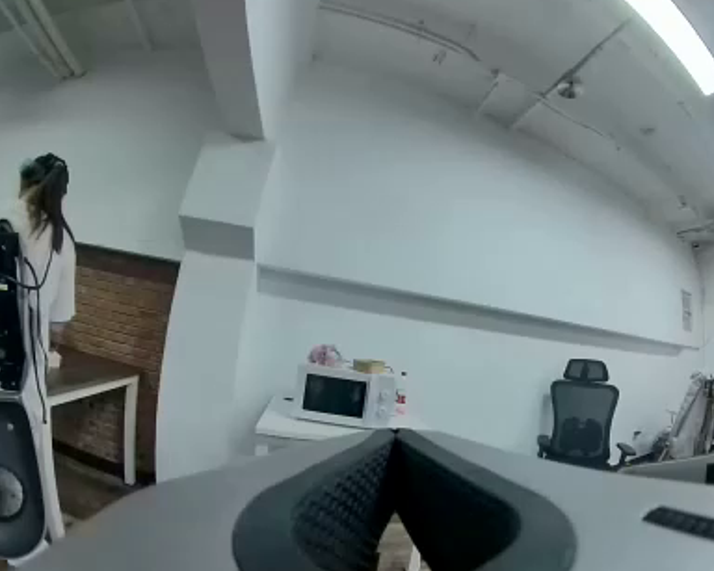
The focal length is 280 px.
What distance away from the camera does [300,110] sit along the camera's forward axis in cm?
180.2

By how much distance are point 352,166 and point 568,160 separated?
218.0cm

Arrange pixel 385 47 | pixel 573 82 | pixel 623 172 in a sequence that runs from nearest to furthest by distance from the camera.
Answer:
pixel 573 82 → pixel 385 47 → pixel 623 172

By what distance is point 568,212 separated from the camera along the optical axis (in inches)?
80.92

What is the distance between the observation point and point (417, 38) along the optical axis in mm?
1614

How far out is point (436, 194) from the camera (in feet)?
6.047

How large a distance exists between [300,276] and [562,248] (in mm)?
2077

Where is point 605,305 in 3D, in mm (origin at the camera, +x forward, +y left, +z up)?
(1953, -2214, -166)

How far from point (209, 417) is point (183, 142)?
1741 mm

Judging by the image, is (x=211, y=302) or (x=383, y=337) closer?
(x=211, y=302)

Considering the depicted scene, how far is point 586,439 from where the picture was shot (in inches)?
58.24

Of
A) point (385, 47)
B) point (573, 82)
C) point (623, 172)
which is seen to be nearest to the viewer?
point (573, 82)

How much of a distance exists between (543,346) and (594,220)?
1387mm

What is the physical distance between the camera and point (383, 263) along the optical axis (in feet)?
5.535

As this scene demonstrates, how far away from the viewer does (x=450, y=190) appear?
6.135 feet

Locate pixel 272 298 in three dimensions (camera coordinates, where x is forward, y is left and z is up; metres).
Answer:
(1.692, 0.515, -0.077)

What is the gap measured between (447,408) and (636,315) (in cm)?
229.5

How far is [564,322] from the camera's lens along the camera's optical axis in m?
1.864

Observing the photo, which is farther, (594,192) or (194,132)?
(594,192)

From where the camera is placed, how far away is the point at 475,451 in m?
0.075

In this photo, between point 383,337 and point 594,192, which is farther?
point 594,192

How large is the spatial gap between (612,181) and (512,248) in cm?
192.4

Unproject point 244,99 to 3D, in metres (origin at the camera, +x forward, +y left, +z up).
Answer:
(1.218, 0.566, 0.908)
